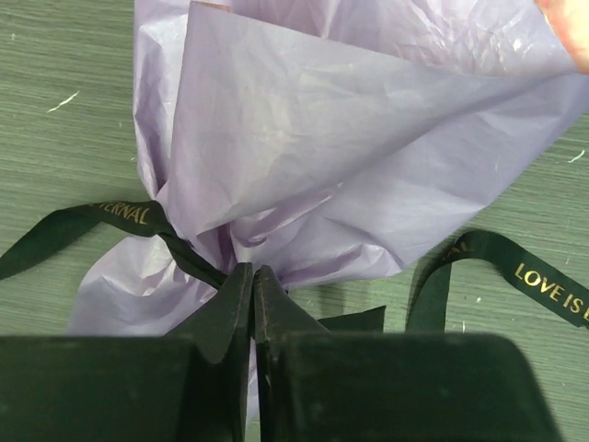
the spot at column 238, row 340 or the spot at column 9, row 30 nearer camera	The spot at column 238, row 340.
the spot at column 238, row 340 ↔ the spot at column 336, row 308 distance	20 centimeters.
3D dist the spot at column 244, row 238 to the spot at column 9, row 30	23 centimeters.
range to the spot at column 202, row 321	9 centimeters.
